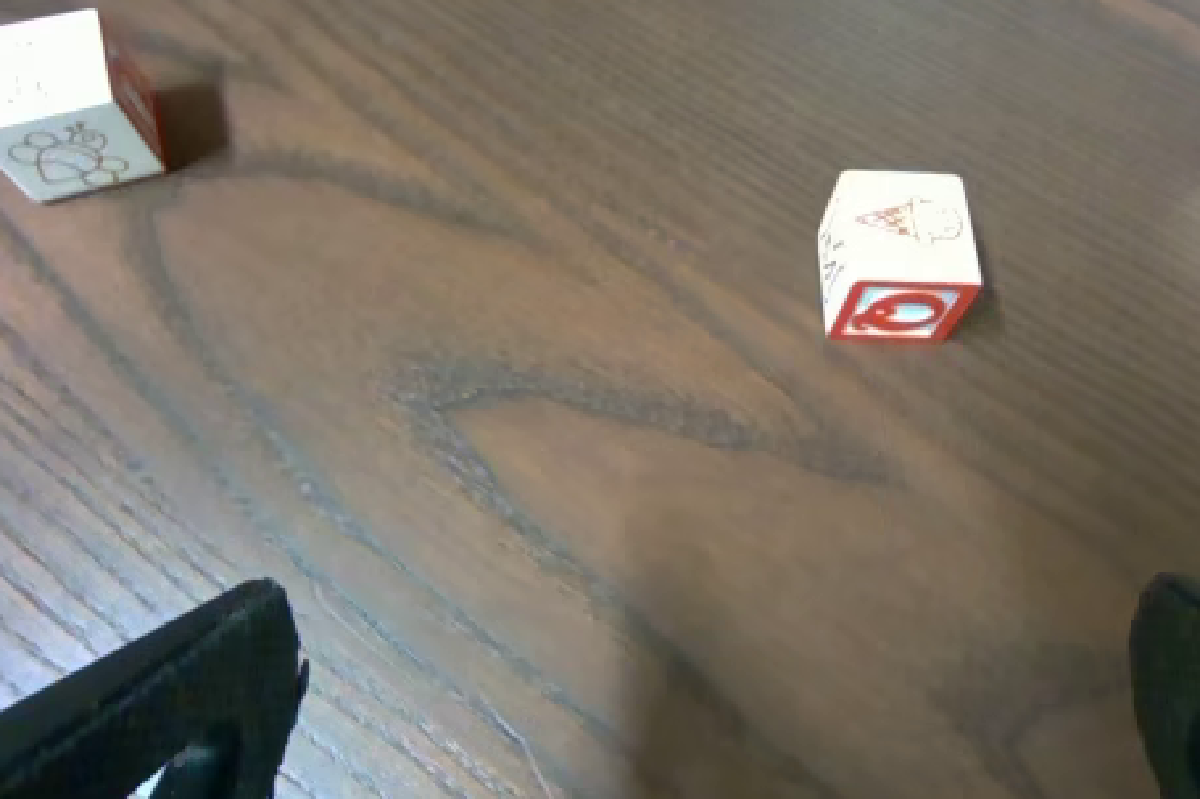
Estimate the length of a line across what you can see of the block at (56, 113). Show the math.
Physical size ≈ 4.1 cm
Opposite edges: (38, 18), (73, 194)
Size in the image = √((73 - 38)² + (194 - 18)²) = 179 px
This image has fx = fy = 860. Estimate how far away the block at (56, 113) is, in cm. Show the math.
Distance = focal length · physical size / size in the image = 860 · 4.1 / 179 = 19.7 cm
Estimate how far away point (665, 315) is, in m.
0.21
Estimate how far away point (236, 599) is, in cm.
8.8
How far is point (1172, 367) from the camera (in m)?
0.22
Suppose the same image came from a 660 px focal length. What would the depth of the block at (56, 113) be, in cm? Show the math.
Distance = focal length · physical size / size in the image = 660 · 4.1 / 179 = 15.1 cm
